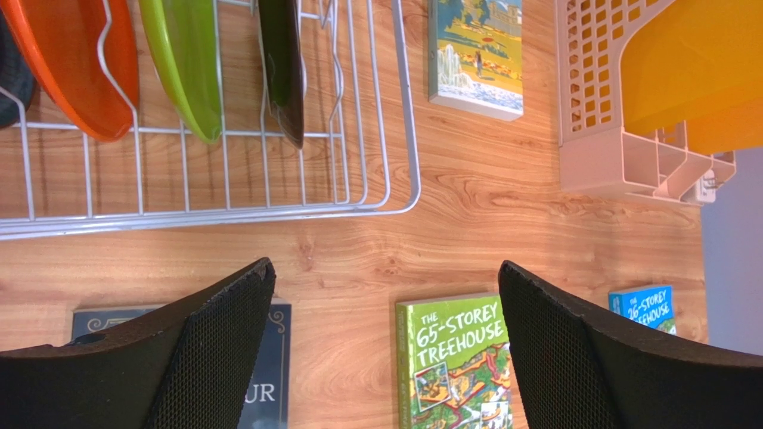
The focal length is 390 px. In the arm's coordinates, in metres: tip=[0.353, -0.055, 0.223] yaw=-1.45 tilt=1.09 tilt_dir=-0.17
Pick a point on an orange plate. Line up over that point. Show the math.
Orange plate: pixel (56, 27)
Going straight down, the gripper lands at: (267, 269)
Error right in the image: about -0.131 m
Error up in the image: about 0.116 m
Image right, in the arm's axes = (cos(yaw), sin(yaw)) = (cos(-1.45), sin(-1.45)) = (0.121, -0.993)
Image up, in the arm's axes = (-sin(yaw), cos(yaw)) = (0.993, 0.121)
Move = error right * image right + error up * image up = -0.131 * (0.121, -0.993) + 0.116 * (0.993, 0.121) = (0.099, 0.144) m
Goal = tip + move = (0.353, -0.055) + (0.099, 0.144) = (0.452, 0.089) m
Distance to move = sqrt(0.099^2 + 0.144^2) = 0.175 m
Lined up before moving (within 0.02 m)? 0.175 >= 0.02, so no
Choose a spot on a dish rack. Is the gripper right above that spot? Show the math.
Dish rack: pixel (239, 180)
Going straight down, the gripper lands at: (267, 269)
Error right in the image: about -0.027 m
Error up in the image: about 0.075 m
Image right, in the arm's axes = (cos(yaw), sin(yaw)) = (cos(-1.45), sin(-1.45)) = (0.121, -0.993)
Image up, in the arm's axes = (-sin(yaw), cos(yaw)) = (0.993, 0.121)
Move = error right * image right + error up * image up = -0.027 * (0.121, -0.993) + 0.075 * (0.993, 0.121) = (0.071, 0.036) m
Goal = tip + move = (0.353, -0.055) + (0.071, 0.036) = (0.424, -0.019) m
Distance to move = sqrt(0.071^2 + 0.036^2) = 0.080 m
Lined up (within 0.02 m)? 0.080 >= 0.02, so no
